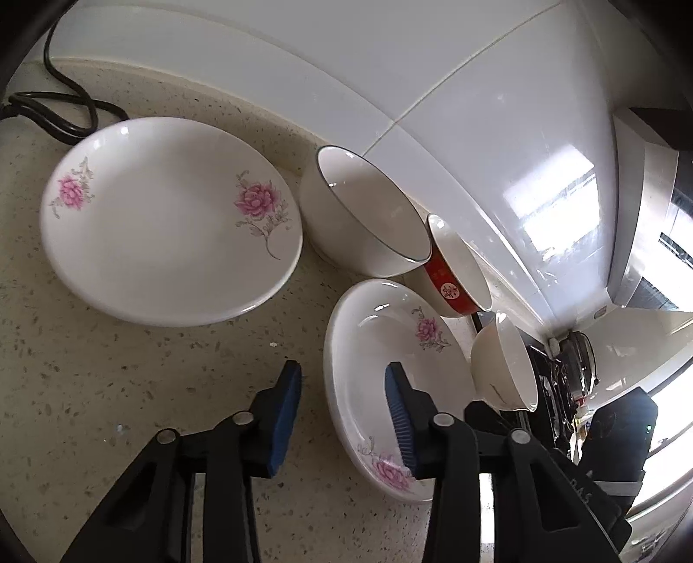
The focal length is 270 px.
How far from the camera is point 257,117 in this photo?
168 mm

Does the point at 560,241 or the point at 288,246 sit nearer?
the point at 288,246

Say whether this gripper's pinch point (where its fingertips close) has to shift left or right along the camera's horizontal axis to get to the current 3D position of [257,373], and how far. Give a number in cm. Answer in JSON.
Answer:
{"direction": "left", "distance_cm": 3.9}

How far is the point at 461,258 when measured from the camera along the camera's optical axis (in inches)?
9.27

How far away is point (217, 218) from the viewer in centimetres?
13.8

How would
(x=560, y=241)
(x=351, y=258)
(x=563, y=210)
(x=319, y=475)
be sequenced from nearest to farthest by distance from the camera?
1. (x=319, y=475)
2. (x=351, y=258)
3. (x=563, y=210)
4. (x=560, y=241)

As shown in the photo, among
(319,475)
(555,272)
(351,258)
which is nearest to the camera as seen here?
(319,475)

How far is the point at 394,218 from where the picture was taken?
0.197m

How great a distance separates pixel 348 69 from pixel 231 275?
177mm

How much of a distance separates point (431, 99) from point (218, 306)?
8.97 inches

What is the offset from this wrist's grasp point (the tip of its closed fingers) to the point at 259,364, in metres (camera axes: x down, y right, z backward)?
(-0.003, -0.039, 0.013)

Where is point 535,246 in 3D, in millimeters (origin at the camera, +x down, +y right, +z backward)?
(-89, 337, -371)

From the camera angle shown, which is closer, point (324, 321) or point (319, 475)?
point (319, 475)

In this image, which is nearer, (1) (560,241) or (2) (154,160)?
(2) (154,160)

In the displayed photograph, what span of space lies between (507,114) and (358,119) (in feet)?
0.502

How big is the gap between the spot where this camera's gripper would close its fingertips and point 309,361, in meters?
0.018

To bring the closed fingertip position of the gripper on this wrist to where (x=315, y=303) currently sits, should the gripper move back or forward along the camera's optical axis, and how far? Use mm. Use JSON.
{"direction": "forward", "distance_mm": 29}

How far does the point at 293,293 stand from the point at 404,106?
7.19 inches

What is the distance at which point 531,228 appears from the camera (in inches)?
13.04

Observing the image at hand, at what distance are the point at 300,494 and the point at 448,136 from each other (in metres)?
0.294

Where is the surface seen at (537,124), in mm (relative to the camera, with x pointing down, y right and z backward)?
(-186, 210, -183)

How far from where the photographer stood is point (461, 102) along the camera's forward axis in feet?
0.572

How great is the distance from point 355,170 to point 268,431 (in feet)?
0.599

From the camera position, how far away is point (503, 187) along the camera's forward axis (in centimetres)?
26.4

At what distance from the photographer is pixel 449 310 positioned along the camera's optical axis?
0.639 ft

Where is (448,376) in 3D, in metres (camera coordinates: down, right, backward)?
(0.058, 0.076, -0.177)

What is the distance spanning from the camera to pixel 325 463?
0.367 ft
